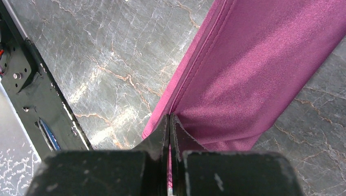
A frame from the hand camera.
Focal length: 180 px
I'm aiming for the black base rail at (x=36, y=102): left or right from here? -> Left
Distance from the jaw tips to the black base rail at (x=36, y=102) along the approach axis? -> 87 mm
